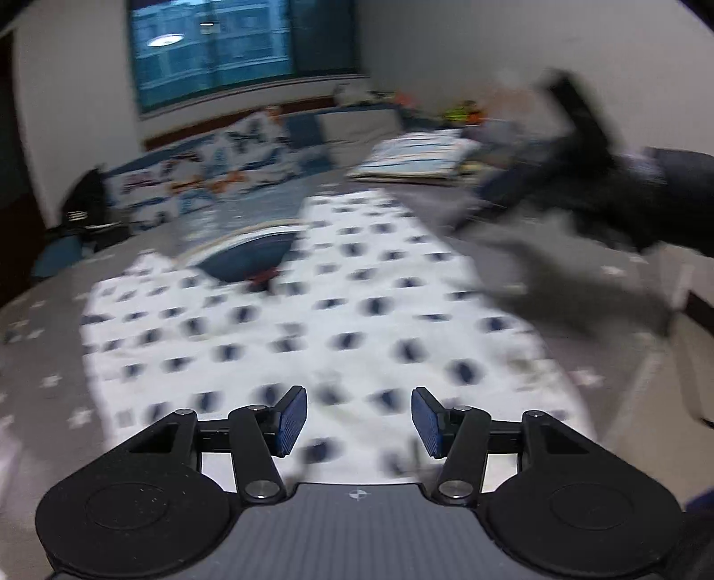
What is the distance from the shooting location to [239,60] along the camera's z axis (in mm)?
2109

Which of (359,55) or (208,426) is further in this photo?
(359,55)

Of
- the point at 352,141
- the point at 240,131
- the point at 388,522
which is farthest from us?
the point at 352,141

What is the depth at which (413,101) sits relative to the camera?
229.9cm

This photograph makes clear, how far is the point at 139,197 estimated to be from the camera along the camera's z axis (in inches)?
58.20

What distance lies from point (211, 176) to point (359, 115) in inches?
42.66

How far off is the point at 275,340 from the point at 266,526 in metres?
0.219

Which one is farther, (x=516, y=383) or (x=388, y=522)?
(x=516, y=383)

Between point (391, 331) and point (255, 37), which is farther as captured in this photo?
point (255, 37)

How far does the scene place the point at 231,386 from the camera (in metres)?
0.227

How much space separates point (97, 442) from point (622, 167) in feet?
1.585

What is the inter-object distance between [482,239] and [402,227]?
0.104m

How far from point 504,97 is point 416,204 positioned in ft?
6.272

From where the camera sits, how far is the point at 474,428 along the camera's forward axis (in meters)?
0.087

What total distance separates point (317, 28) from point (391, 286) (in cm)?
327.2

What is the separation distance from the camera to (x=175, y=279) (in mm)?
365

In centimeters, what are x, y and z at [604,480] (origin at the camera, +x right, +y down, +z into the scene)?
(5.1, 3.5, 4.9)

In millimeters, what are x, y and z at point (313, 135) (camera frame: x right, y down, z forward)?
(-310, -1192, 1994)

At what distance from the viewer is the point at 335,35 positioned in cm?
234.1

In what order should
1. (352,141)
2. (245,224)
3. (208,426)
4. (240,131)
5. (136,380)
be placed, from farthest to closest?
1. (352,141)
2. (240,131)
3. (245,224)
4. (136,380)
5. (208,426)

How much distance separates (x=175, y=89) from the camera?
1.957m

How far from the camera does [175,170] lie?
156.0cm

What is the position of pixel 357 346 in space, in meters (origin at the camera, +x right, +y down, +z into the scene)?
(-0.002, 0.025, 0.251)
